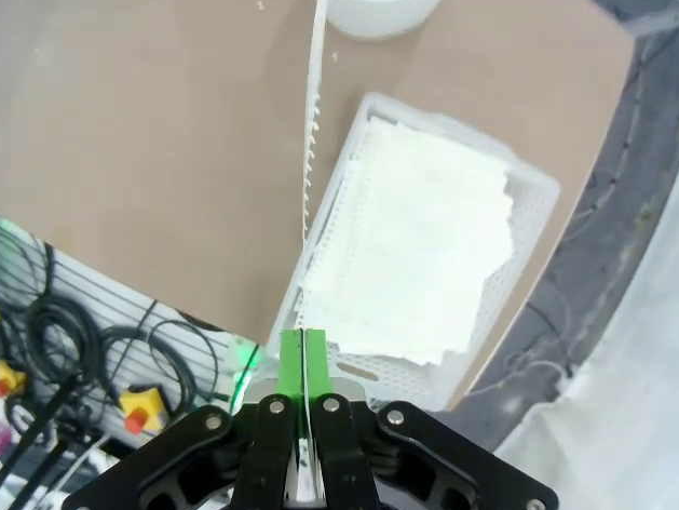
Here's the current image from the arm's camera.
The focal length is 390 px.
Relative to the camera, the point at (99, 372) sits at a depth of 66.0 cm.
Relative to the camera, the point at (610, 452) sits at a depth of 101.5 cm.
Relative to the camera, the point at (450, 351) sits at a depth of 43.8 cm.
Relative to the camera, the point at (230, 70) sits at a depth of 39.4 cm.
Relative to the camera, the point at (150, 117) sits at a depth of 40.8 cm.
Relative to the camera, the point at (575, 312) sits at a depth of 140.3 cm.
